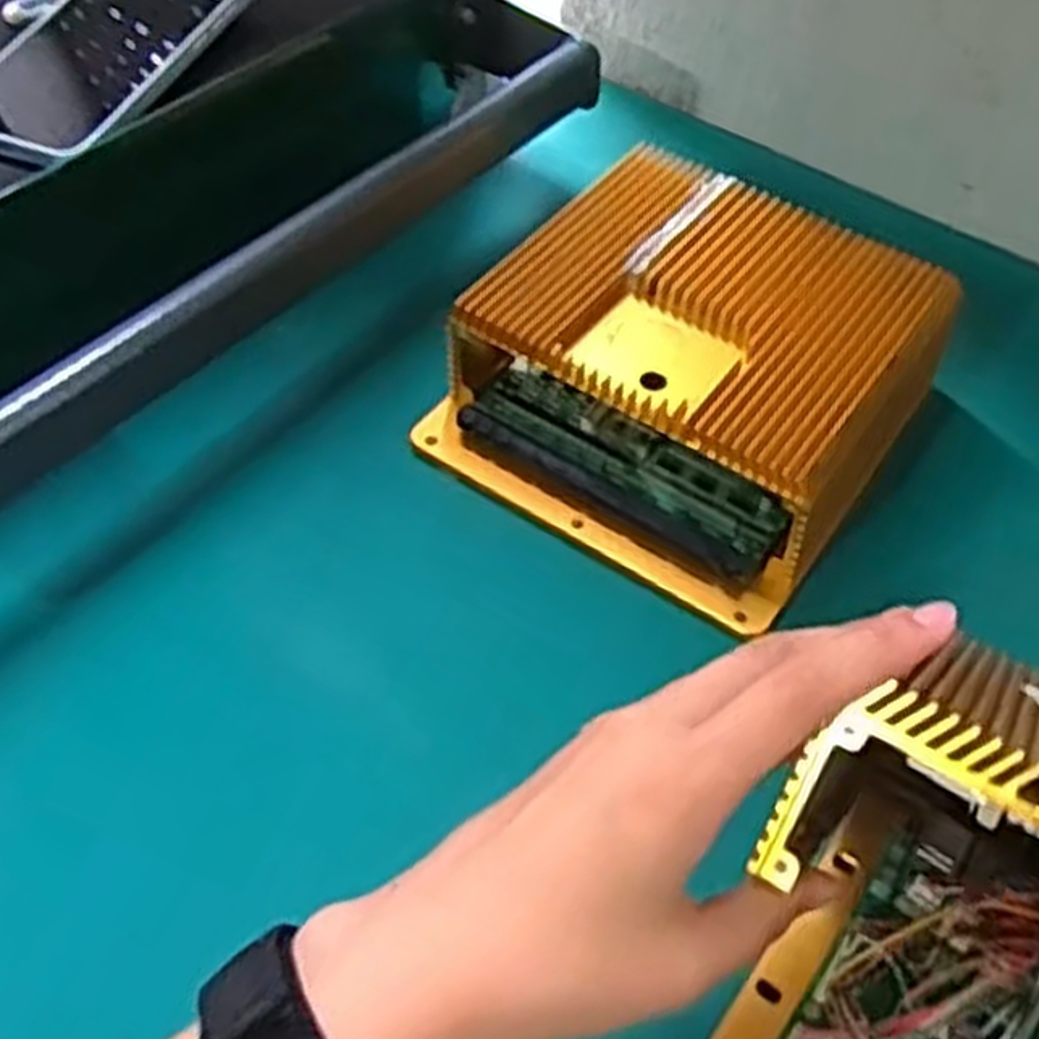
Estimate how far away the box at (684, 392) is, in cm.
56.4
